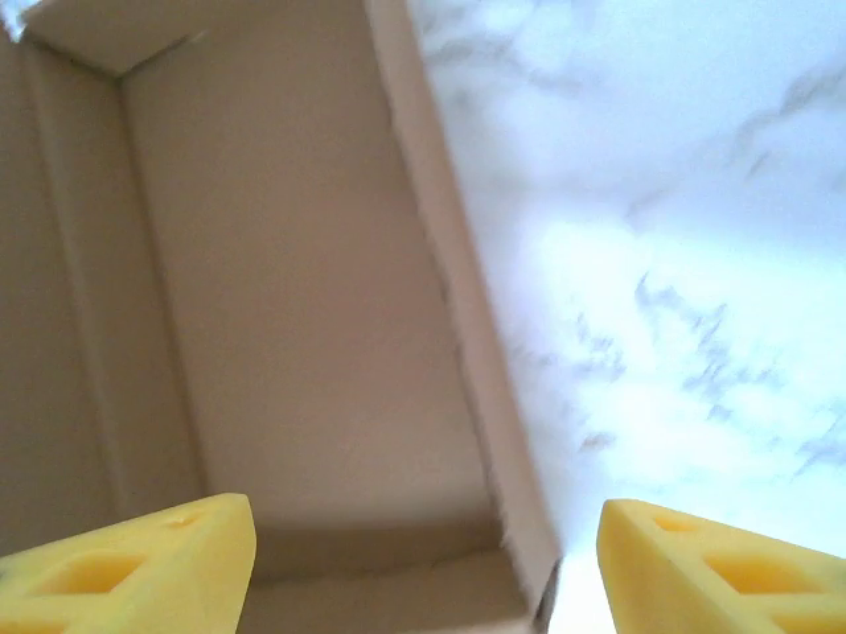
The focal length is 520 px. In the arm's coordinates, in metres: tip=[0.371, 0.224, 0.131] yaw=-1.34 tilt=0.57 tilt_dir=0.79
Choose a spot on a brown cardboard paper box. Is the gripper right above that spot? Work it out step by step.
Brown cardboard paper box: at (245, 300)
Where the gripper would land: (520, 429)
Offset right in the image ~ -0.131 m
Offset up in the image ~ 0.052 m
Image right, in the arm's axes = (cos(yaw), sin(yaw)) = (cos(-1.34), sin(-1.34)) = (0.229, -0.973)
Image up, in the arm's axes = (-sin(yaw), cos(yaw)) = (0.973, 0.229)
Move = offset right * image right + offset up * image up = -0.131 * (0.229, -0.973) + 0.052 * (0.973, 0.229) = (0.021, 0.139) m
Goal = tip + move = (0.371, 0.224) + (0.021, 0.139) = (0.392, 0.363) m
Length of the move = sqrt(0.021**2 + 0.139**2) = 0.141 m
Lined up (within 0.02 m)? 0.141 >= 0.02, so no
